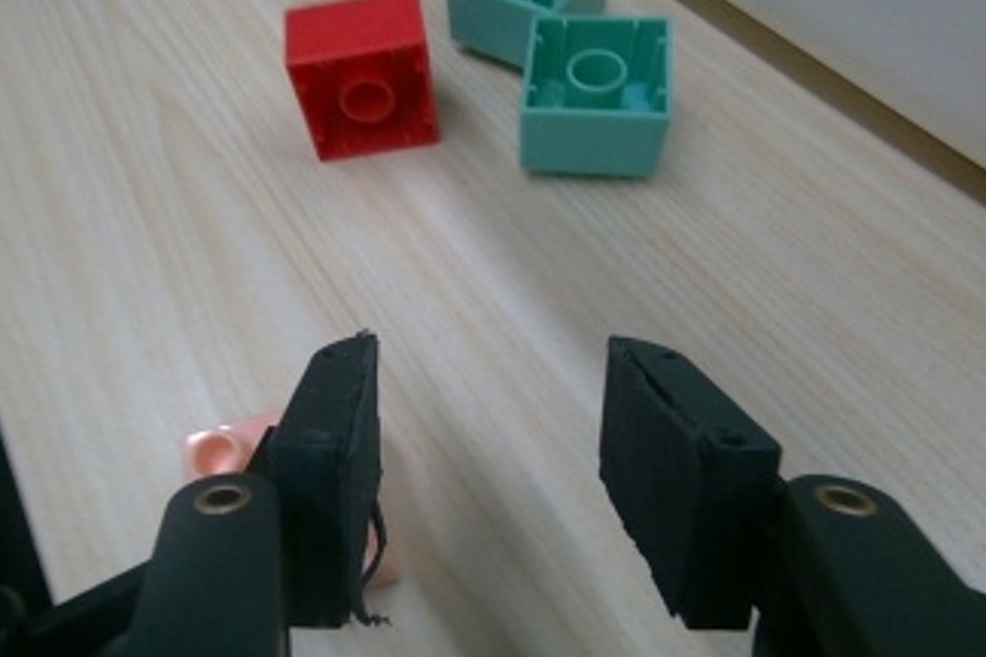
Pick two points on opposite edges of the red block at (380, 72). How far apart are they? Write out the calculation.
Real size ≈ 3.1 cm
Opposite edges: (293, 87), (428, 65)
Size in pixels = √((428 - 293)² + (87 - 65)²) = 137 px
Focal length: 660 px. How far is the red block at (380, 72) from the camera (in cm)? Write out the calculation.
Distance from the camera = focal length × real size / size in pixels = 660 × 3.1 / 137 = 14.9 cm
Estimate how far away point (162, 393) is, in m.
0.146
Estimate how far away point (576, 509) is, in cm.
12.5
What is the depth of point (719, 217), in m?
0.152
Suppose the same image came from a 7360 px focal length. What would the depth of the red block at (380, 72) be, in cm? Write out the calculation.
Distance from the camera = focal length × real size / size in pixels = 7360 × 3.1 / 137 = 166.5 cm
